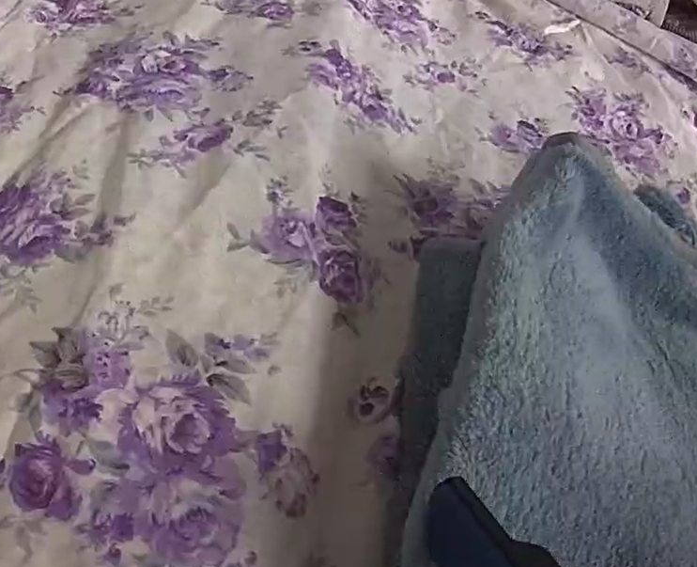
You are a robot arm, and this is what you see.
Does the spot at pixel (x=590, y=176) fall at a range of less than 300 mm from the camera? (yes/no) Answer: Yes
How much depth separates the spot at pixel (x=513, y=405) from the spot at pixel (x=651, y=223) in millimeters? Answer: 59 mm
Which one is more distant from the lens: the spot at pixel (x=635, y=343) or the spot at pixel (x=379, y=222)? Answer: The spot at pixel (x=379, y=222)
